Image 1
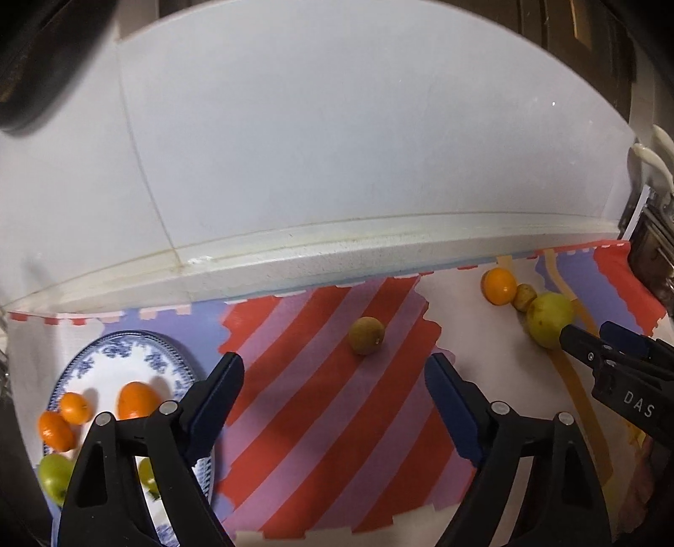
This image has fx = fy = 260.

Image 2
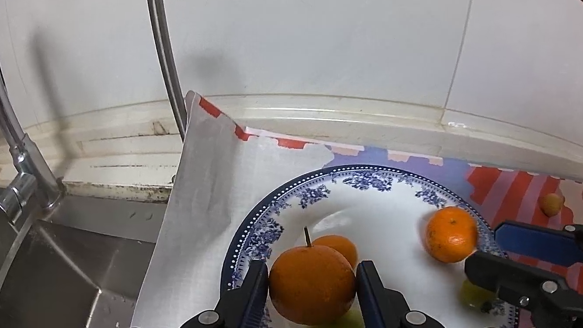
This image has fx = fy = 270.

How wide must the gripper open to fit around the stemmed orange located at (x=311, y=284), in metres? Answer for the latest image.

0.036 m

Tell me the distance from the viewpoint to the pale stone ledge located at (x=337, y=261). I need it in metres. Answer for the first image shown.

0.215 m

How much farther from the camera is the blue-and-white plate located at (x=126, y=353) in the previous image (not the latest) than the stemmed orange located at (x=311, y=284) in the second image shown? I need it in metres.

0.072 m

